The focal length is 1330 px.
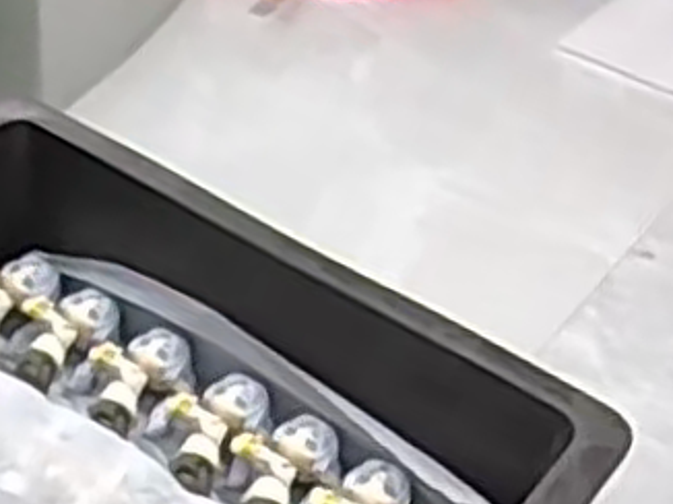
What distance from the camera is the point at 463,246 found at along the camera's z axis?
0.705 meters

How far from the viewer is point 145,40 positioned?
2.658 ft

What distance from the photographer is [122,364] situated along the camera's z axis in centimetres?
54.8

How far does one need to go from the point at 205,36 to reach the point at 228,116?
0.093 metres

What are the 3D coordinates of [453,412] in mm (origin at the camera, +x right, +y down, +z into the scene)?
(49, 67, 562)

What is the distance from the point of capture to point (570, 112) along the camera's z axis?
2.695 ft

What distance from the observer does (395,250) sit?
68.9 centimetres

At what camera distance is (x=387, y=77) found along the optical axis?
0.829 metres

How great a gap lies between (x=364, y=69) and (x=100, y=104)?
0.176 m

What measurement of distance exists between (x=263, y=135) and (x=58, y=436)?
0.922 feet

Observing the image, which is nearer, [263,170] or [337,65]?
[263,170]

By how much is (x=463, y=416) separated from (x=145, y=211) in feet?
0.569

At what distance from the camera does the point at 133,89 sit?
754mm

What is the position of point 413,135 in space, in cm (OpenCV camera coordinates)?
(4.5, -6.9, 78.0)

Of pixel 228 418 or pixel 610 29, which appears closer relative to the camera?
pixel 228 418

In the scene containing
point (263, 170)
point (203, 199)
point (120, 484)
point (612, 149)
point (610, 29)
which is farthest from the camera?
point (610, 29)

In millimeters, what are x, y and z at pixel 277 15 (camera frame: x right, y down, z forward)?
(-39, -155, 866)

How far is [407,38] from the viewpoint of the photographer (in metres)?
0.870

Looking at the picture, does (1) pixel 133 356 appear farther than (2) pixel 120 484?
Yes

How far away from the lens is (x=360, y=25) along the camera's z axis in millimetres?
871

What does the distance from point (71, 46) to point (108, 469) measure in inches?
12.42

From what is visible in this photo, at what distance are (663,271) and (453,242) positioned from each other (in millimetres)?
112

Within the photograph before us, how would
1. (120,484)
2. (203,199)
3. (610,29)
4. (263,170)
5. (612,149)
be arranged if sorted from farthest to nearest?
(610,29) > (612,149) > (263,170) > (203,199) > (120,484)
